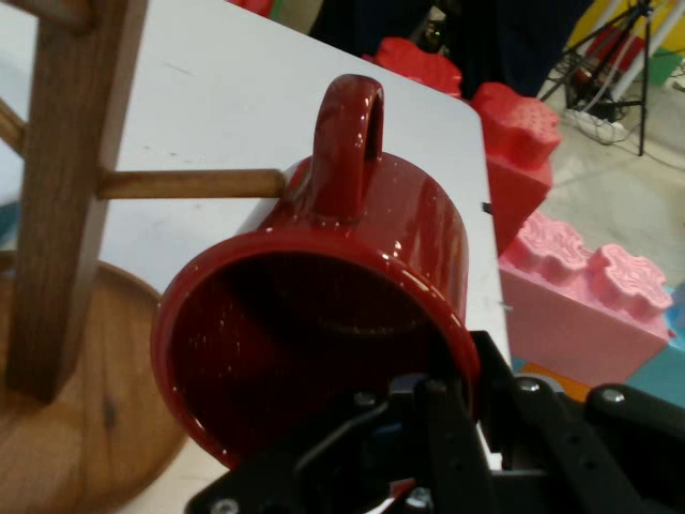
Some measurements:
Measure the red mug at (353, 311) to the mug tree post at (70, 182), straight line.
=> 104 millimetres
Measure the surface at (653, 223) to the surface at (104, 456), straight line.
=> 2300 millimetres
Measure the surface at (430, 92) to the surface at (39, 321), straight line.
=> 540 millimetres
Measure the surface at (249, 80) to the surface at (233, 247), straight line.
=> 465 millimetres
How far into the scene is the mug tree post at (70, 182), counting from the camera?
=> 213 millimetres
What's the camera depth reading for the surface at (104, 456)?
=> 285 millimetres
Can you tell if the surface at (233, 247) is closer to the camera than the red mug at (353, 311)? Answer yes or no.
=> yes
